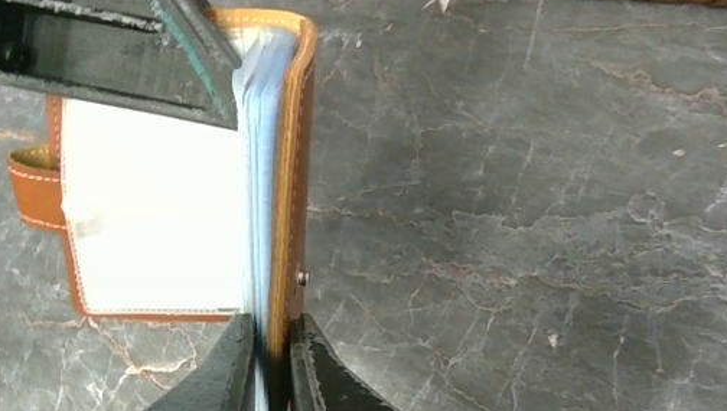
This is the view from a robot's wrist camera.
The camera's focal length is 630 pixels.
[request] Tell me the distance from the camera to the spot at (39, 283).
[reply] 33.4 cm.
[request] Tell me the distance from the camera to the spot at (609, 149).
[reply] 23.5 cm.
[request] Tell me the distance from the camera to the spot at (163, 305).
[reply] 19.3 cm.
